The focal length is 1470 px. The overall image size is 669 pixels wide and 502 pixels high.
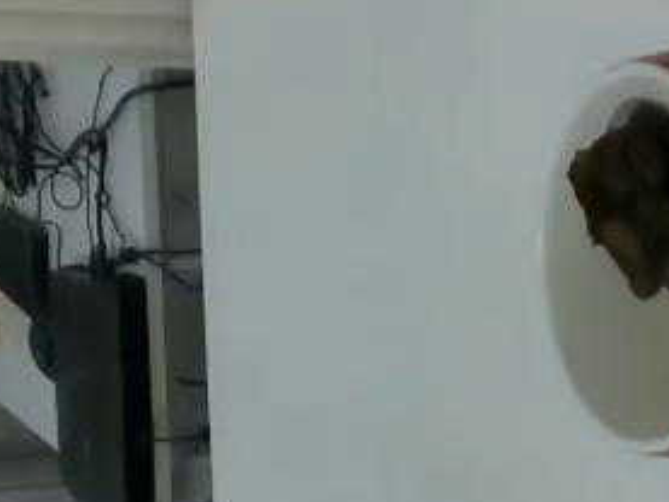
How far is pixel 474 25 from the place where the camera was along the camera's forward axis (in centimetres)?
54.7

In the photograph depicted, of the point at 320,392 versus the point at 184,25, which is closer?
the point at 320,392

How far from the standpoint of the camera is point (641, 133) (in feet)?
0.980

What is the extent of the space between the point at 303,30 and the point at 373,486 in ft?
0.729

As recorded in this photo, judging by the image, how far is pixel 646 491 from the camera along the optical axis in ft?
1.489

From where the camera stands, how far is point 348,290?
0.677 meters

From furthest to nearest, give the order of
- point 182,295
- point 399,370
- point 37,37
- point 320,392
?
point 182,295 > point 37,37 > point 320,392 > point 399,370

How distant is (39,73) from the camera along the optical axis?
177.8 cm

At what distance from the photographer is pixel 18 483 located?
2.908 metres

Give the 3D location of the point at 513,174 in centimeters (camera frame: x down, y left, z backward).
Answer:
(-2.7, -6.3, -52.4)

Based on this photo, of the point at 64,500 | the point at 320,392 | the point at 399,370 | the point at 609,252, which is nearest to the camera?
the point at 609,252

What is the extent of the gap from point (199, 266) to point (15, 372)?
87.4cm

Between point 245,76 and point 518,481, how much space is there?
0.347m

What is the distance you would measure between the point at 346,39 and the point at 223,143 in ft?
0.662

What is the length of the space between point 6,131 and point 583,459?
157.9cm

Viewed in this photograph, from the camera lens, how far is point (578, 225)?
0.325 metres

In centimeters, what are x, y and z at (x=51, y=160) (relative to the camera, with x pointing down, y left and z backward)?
(-10.4, 32.8, -172.6)

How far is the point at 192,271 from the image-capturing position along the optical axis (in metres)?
1.364

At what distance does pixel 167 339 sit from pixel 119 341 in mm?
44

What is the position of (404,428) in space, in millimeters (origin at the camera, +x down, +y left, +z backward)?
(76, -30, -625)

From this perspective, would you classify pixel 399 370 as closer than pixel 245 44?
Yes

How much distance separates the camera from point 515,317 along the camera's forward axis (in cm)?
52.7

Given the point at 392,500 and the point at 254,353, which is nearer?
the point at 392,500
